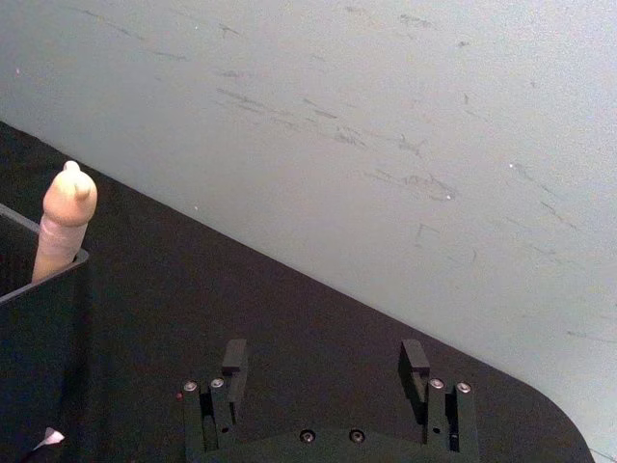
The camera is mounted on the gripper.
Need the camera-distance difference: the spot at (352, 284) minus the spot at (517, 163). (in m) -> Around 0.092m, I think.
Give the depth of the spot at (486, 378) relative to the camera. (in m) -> Around 0.398m.
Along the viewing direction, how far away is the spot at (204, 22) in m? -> About 0.392m.
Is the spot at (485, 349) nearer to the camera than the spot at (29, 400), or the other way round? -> The spot at (29, 400) is nearer.
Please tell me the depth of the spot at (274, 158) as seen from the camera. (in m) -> Close to 0.422m.
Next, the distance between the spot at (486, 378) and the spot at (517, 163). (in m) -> That's roughly 0.224m.
